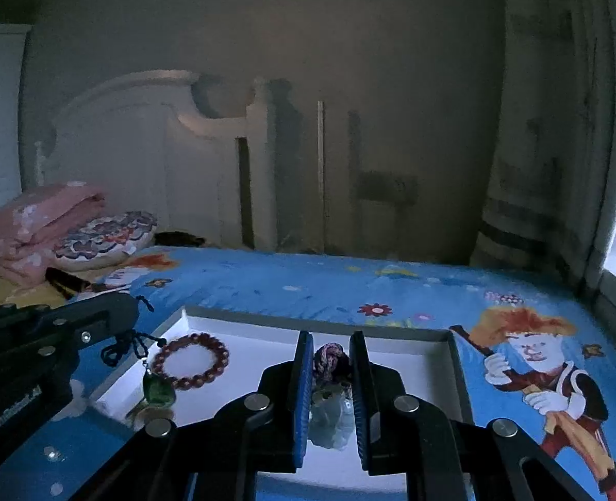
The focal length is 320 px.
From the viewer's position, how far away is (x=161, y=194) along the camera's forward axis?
113.8cm

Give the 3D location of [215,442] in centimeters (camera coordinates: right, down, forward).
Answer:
(-2.2, 4.3, 6.1)

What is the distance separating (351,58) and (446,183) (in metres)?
0.488

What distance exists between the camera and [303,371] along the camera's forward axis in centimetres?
9.1

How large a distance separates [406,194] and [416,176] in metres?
0.065

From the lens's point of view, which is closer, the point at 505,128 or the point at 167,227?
the point at 505,128

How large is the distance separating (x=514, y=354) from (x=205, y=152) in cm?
105.9

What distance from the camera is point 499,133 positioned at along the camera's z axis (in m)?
0.629

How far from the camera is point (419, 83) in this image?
82.2 centimetres

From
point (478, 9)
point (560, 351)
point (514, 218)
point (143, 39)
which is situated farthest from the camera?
point (143, 39)

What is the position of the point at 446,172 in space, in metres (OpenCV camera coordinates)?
(0.418, -0.243, 0.885)

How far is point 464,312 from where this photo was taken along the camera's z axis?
14.66 inches

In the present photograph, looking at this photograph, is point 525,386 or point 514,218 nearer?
point 525,386

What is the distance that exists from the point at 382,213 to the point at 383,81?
16.56 inches

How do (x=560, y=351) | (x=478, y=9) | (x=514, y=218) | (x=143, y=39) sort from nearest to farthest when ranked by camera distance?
(x=560, y=351), (x=514, y=218), (x=478, y=9), (x=143, y=39)

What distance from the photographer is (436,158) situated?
2.890 ft

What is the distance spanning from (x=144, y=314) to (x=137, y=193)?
0.962 metres

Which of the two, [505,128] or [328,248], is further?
[328,248]

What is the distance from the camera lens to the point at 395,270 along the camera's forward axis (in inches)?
19.79

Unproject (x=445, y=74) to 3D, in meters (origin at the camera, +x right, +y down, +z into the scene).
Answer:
(0.402, -0.538, 0.787)

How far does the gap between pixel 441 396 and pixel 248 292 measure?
0.298 meters

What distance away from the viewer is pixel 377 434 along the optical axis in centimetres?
6.6

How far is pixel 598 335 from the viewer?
0.925 feet
